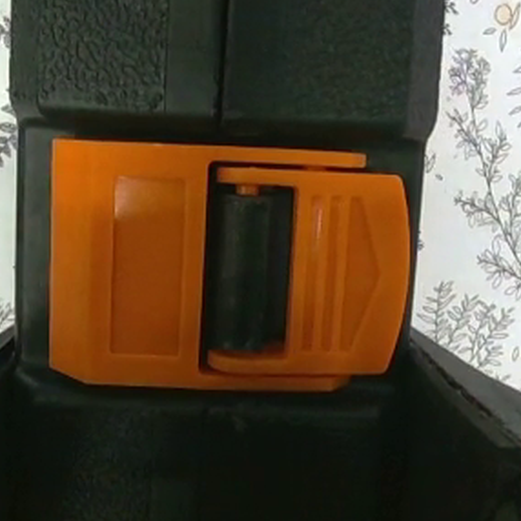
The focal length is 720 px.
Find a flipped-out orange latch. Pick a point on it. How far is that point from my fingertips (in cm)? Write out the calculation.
Where the fingertips would meet: at (209, 330), depth ≈ 14.9 cm
Flipped-out orange latch: at (130, 201), depth ≈ 10.6 cm
Forward = object depth - fingertip depth = 10.6 - 14.9 = -4.3 cm
Right of the fingertips ≈ -1.1 cm
Down from the fingertips ≈ -2.4 cm
Total distance = sqrt(forward^2 + right^2 + down^2) = sqrt((-4.3)^2 + (-1.1)^2 + (-2.4)^2) = 5.0 cm
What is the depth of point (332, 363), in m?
0.109
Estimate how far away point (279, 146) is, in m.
0.110
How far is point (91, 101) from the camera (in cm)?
10.7
